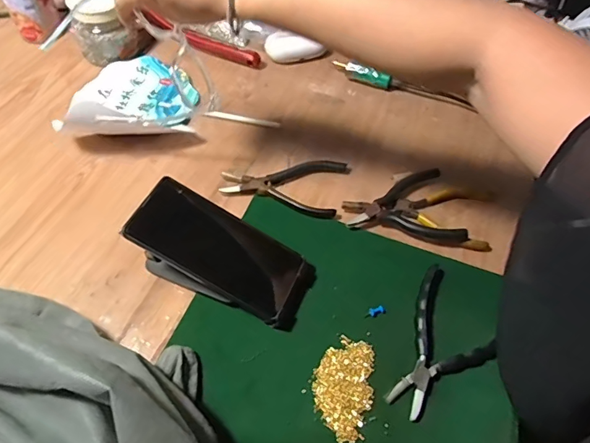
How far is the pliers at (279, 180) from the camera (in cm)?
52.5
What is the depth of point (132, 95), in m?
0.594
